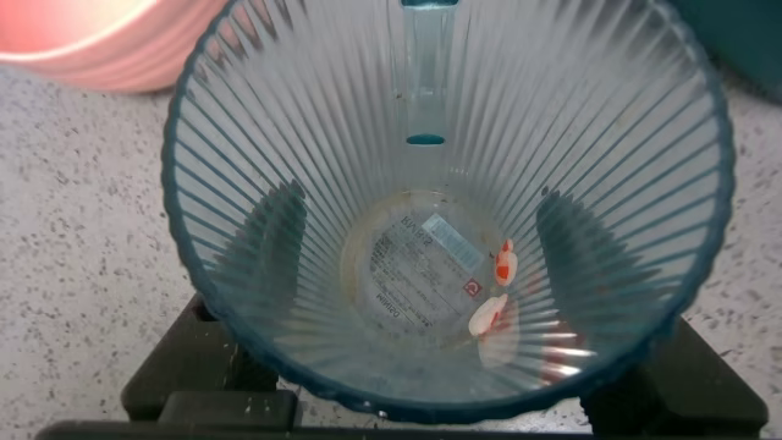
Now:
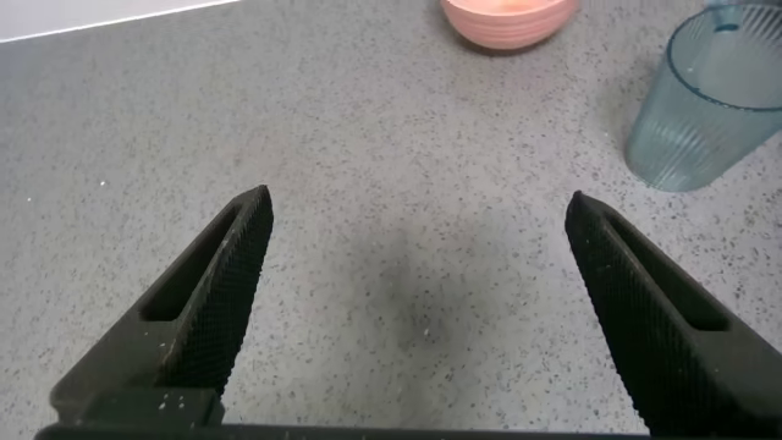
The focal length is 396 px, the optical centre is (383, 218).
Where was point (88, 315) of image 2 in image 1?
out of view
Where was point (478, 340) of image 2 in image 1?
out of view
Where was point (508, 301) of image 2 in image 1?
out of view
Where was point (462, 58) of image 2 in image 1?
[111, 104]
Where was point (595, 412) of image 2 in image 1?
out of view
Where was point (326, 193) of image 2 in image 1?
out of view
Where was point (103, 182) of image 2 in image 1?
out of view
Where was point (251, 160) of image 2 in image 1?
out of view
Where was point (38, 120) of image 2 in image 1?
out of view
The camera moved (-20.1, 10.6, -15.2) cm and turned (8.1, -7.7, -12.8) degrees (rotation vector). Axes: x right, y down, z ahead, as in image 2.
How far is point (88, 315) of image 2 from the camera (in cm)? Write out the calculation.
Same point in image 1: out of view, so can't triangulate
Depth: about 38.6 cm
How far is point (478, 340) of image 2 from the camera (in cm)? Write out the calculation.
Same point in image 1: out of view, so can't triangulate
Depth: about 29.9 cm
